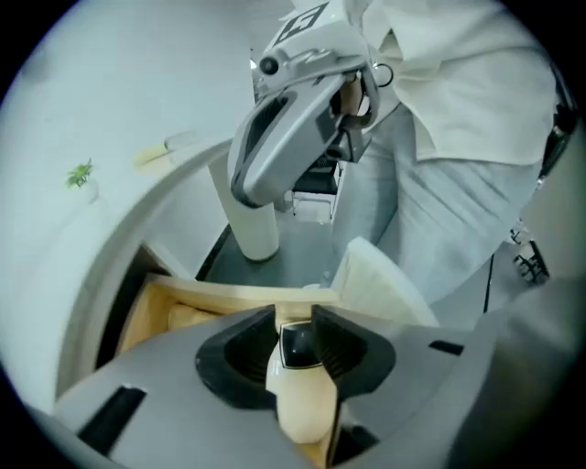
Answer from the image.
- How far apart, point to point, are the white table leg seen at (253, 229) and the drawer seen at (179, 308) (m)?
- 0.591 m
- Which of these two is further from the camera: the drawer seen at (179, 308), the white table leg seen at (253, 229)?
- The white table leg
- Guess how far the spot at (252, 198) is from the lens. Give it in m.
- 0.078 m
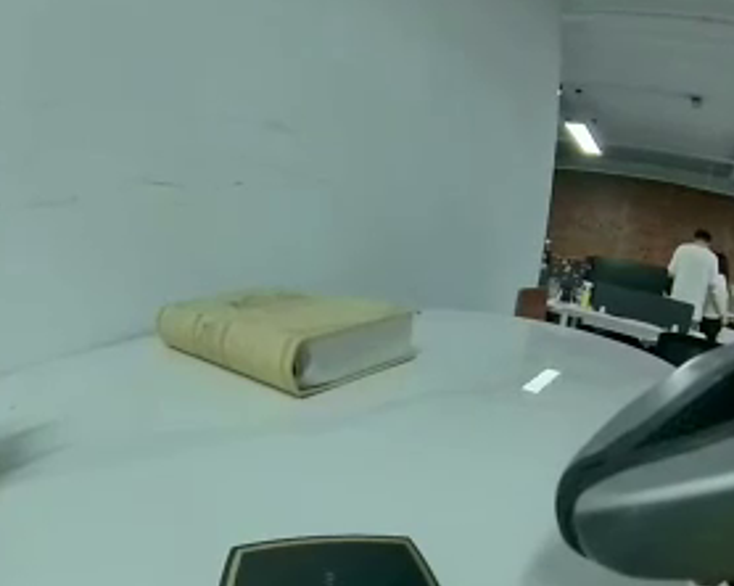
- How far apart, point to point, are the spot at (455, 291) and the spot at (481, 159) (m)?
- 0.374 m
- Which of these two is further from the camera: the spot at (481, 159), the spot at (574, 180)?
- The spot at (574, 180)
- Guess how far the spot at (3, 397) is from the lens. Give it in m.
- 0.268 m
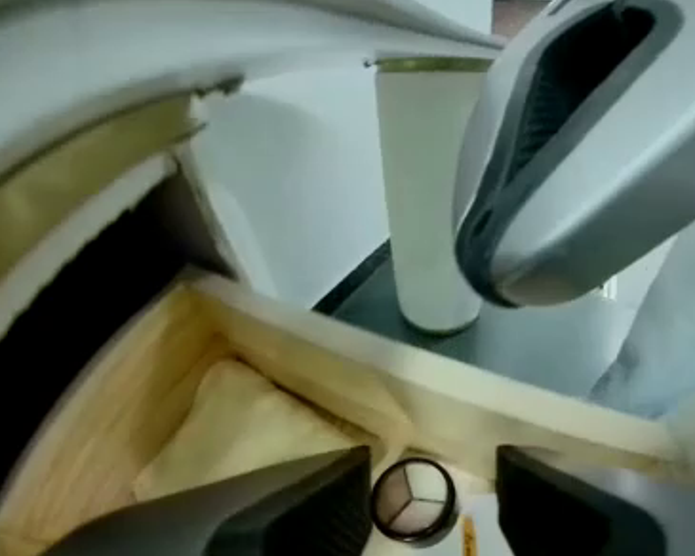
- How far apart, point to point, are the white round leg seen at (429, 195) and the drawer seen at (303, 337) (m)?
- 0.553 m
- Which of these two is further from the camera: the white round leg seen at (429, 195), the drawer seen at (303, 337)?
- The white round leg
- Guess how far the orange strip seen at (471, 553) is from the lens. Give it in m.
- 0.107 m
